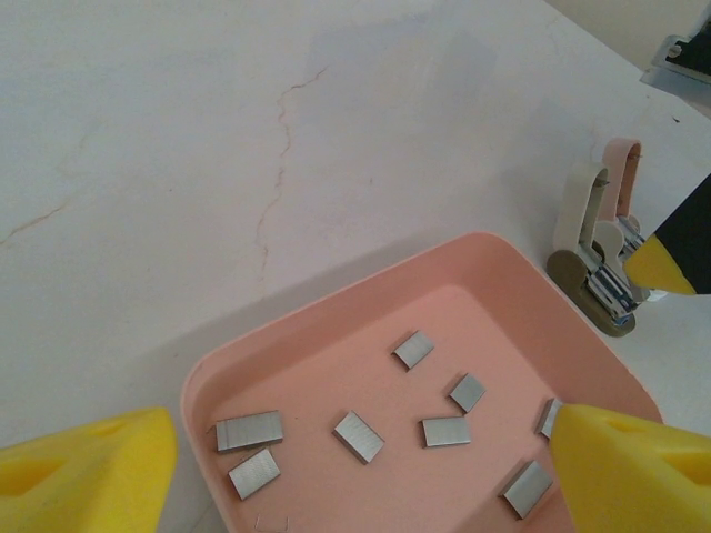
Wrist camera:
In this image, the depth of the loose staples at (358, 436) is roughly 19.2cm.
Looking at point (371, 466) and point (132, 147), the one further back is point (132, 147).
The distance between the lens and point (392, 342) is 22.9cm.
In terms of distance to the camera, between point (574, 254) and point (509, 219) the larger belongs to point (509, 219).
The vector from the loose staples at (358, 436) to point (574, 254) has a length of 17.6cm.
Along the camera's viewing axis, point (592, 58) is 51.8cm out.
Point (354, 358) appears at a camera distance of 21.9cm.
